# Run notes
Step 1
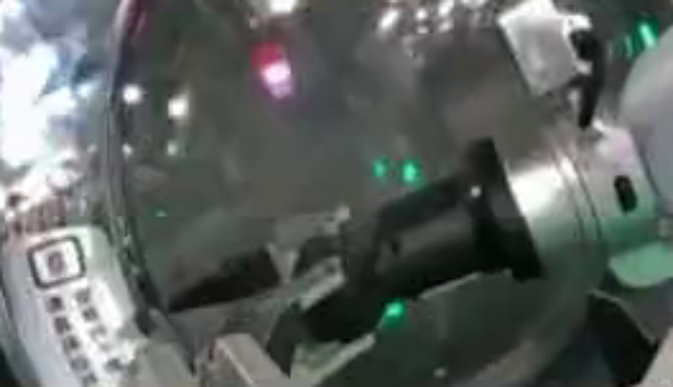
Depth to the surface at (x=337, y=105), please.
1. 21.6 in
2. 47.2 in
1

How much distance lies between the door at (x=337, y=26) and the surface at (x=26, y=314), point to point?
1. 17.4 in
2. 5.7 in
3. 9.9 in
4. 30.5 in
3

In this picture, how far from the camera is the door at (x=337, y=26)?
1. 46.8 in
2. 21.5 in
2

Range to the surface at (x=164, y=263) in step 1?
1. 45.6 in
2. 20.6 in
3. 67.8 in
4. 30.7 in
2

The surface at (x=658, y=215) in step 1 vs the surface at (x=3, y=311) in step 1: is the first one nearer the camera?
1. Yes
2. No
1

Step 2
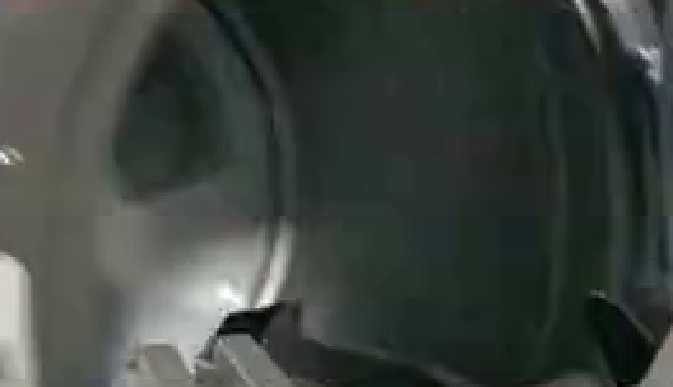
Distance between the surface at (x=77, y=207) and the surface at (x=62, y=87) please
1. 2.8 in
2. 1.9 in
2

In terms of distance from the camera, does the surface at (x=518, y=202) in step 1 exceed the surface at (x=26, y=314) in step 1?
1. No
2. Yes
1

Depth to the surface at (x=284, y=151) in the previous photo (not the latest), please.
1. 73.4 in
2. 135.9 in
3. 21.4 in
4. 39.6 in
3

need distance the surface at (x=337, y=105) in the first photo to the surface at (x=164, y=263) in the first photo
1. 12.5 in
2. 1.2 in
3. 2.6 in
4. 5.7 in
4

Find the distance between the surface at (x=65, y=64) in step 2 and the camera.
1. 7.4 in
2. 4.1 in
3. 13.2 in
3

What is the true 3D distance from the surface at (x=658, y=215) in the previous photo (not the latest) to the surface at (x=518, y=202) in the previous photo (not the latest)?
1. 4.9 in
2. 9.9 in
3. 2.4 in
3

